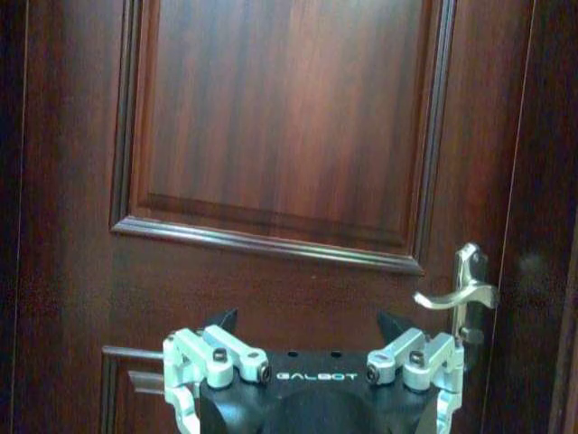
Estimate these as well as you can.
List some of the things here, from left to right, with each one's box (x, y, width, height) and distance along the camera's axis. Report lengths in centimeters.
- brown wooden door: [14, 0, 517, 432]; 41.3 cm
- silver door handle: [414, 243, 85, 101]; 41.9 cm

